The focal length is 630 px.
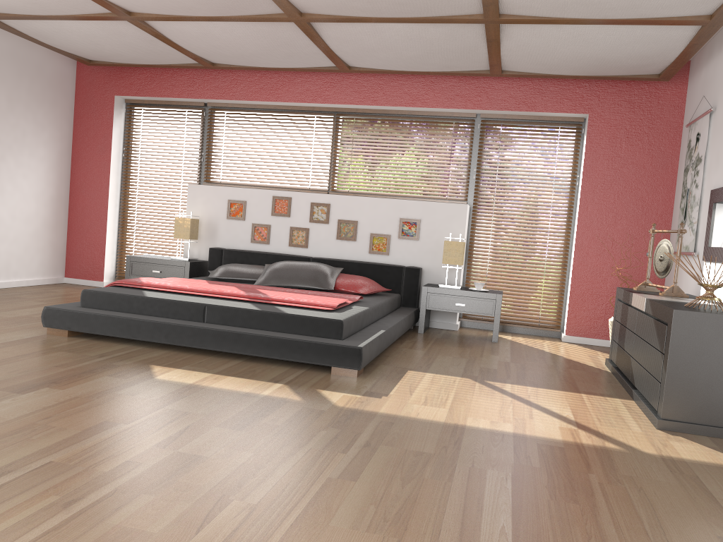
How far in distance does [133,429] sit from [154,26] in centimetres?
379

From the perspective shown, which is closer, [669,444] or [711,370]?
[669,444]

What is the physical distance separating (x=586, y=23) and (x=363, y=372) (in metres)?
2.73

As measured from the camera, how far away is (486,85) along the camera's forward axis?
5902 mm

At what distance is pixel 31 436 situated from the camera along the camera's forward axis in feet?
7.59

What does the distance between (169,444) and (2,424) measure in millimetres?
665

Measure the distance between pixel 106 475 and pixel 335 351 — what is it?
1791mm

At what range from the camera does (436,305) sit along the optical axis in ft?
18.2

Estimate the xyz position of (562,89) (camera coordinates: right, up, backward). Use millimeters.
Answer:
(1844, 1669, -5747)

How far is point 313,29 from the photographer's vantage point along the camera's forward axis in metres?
4.81

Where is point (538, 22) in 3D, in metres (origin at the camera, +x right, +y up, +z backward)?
(1.19, 1.67, -4.21)

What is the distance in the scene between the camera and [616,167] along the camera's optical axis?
5667 millimetres

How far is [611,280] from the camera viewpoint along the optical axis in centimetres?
572

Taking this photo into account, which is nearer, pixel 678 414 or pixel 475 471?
pixel 475 471

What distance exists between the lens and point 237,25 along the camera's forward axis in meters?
4.83

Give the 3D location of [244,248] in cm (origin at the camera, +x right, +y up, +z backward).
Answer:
(-120, 24, -642)

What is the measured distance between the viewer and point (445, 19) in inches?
170

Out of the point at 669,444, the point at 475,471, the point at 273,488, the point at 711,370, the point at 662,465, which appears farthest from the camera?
the point at 711,370

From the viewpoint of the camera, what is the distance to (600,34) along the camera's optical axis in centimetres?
430

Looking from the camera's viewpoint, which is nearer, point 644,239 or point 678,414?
point 678,414

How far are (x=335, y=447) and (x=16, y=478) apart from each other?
110cm

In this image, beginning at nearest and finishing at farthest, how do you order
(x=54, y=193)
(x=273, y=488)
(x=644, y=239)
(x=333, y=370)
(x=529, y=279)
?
(x=273, y=488)
(x=333, y=370)
(x=644, y=239)
(x=529, y=279)
(x=54, y=193)

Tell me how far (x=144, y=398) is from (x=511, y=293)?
13.3 ft
